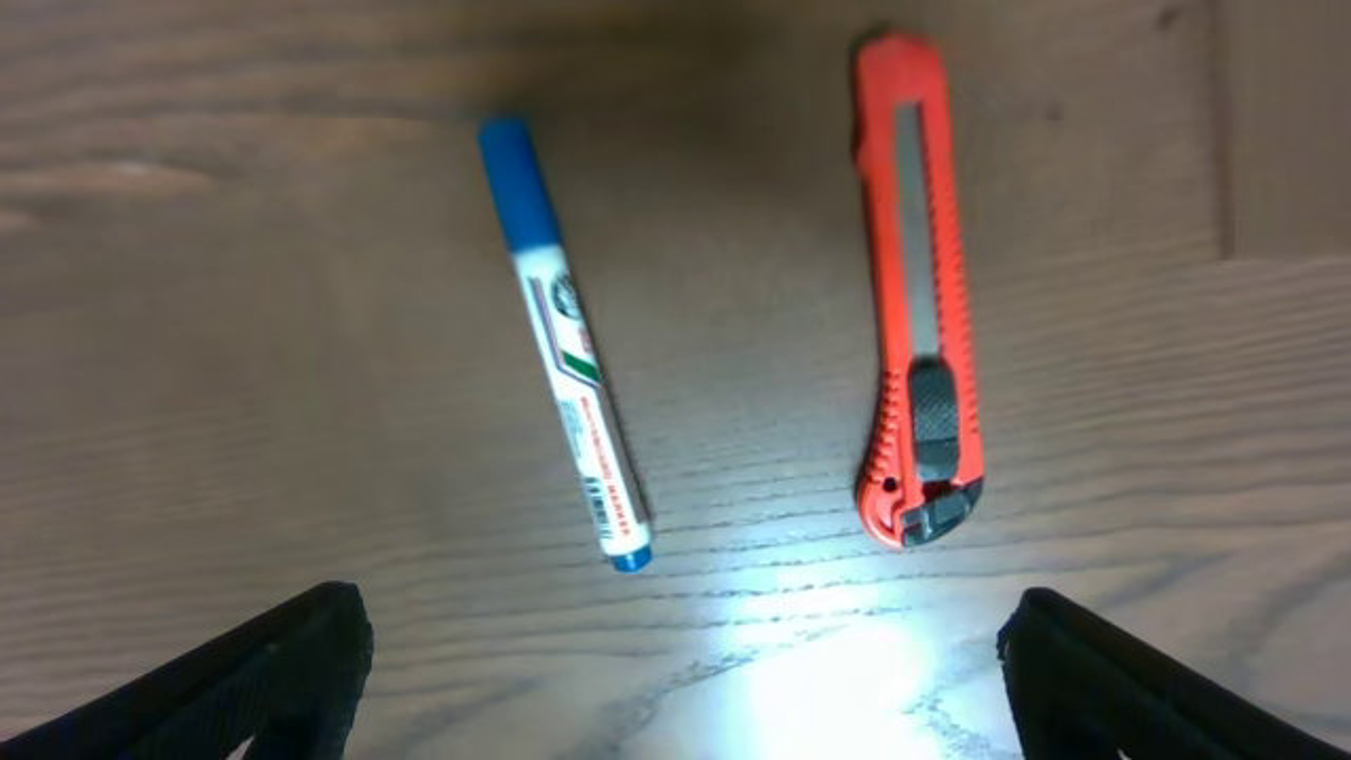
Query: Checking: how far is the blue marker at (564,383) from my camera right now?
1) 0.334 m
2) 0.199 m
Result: 2
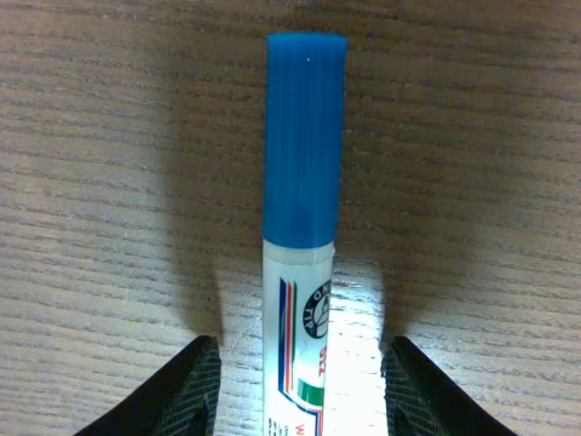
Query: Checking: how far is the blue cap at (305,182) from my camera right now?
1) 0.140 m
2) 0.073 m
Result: 2
